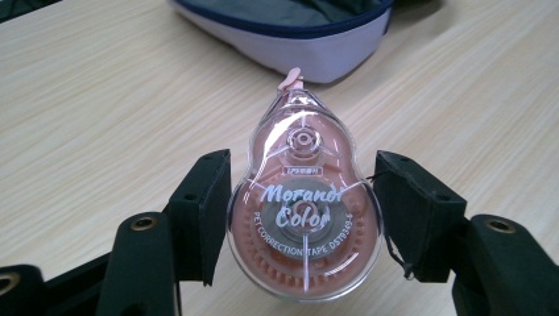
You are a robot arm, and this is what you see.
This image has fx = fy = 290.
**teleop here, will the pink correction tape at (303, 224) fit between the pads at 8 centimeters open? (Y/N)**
Y

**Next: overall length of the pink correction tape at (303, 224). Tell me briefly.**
Maybe 5.9 centimeters.

